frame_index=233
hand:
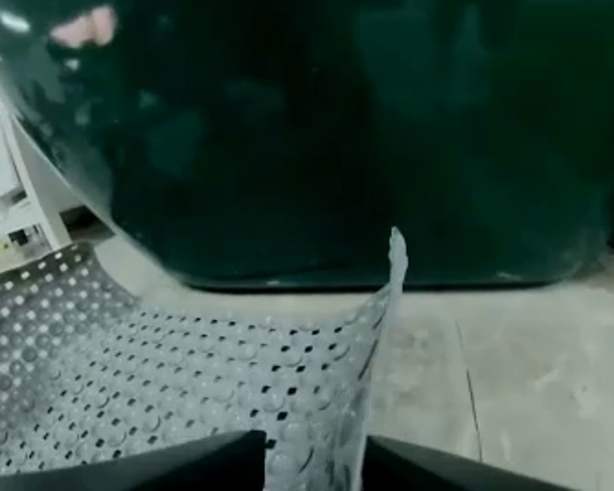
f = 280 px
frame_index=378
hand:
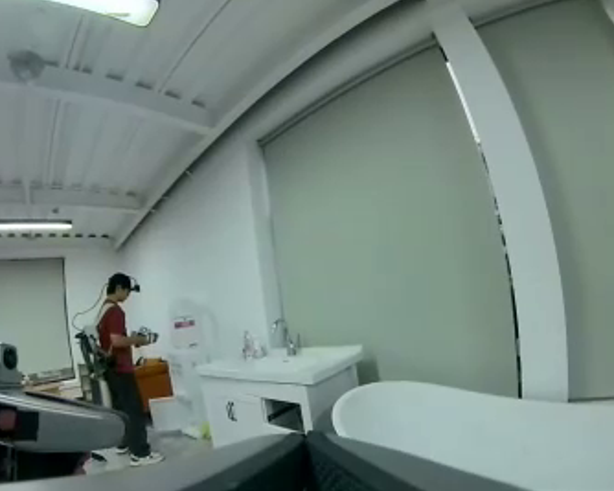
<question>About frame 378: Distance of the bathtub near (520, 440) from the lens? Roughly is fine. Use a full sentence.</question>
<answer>The bathtub near (520, 440) has a depth from the camera of 81cm.</answer>
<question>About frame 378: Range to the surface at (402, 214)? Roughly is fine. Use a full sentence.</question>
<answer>The camera is separated from the surface at (402, 214) by 159cm.</answer>
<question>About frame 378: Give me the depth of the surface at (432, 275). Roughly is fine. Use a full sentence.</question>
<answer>From the look of it, the surface at (432, 275) is 144cm from the camera.</answer>
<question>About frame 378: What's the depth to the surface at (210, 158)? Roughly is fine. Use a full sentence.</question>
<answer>The depth of the surface at (210, 158) is 275cm.</answer>
